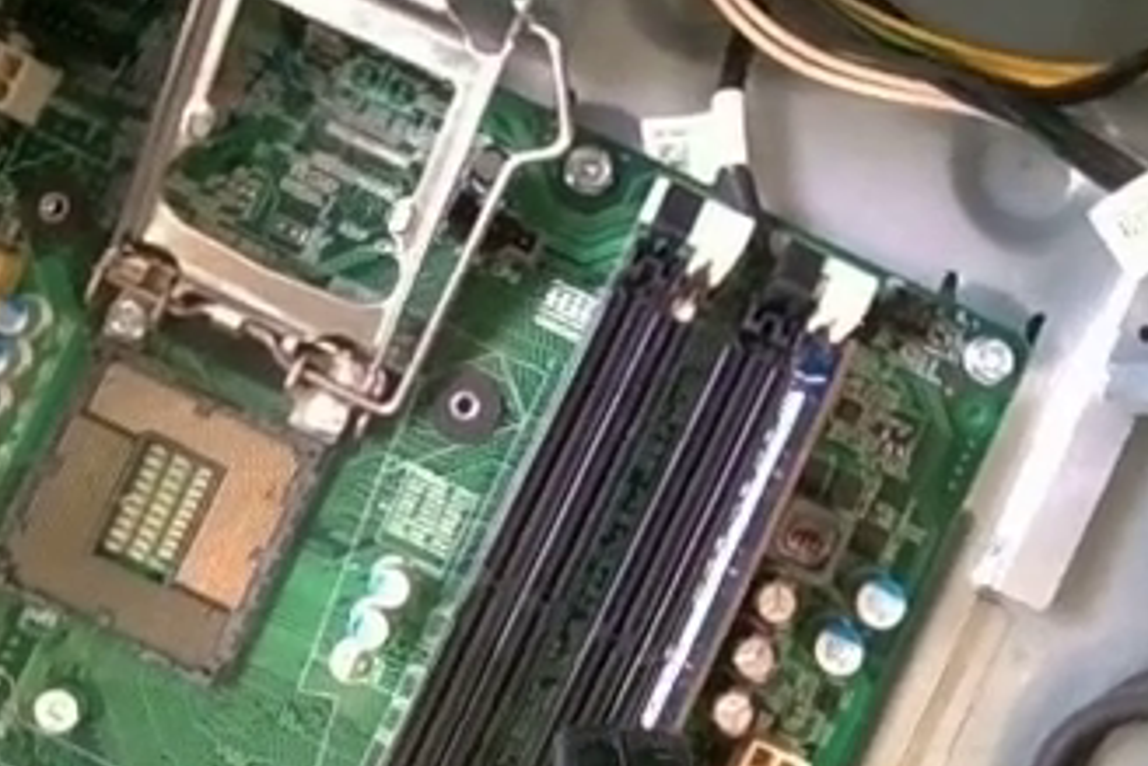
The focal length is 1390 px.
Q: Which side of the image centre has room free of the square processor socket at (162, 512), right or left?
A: right
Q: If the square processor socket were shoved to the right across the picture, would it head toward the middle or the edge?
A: the middle
